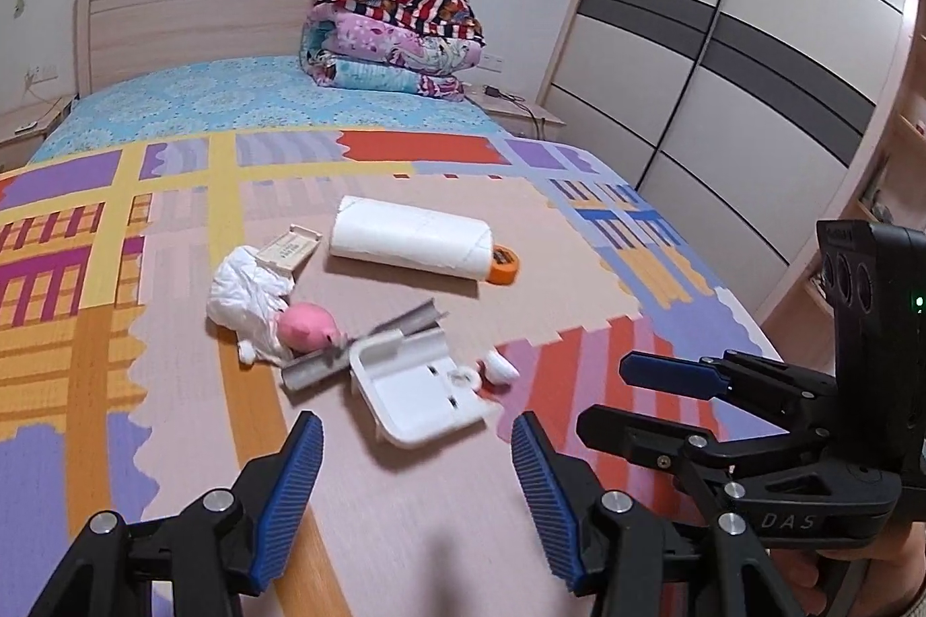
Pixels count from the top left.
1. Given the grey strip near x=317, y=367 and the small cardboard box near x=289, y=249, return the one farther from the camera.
The small cardboard box.
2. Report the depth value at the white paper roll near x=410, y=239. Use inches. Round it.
10 in.
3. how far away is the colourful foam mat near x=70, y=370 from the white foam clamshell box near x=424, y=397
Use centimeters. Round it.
19 cm.
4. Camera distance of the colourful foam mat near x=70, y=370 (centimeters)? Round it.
16 cm.
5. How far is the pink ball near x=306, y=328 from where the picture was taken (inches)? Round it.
7 in.
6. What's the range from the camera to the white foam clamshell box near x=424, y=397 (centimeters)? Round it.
20 cm.
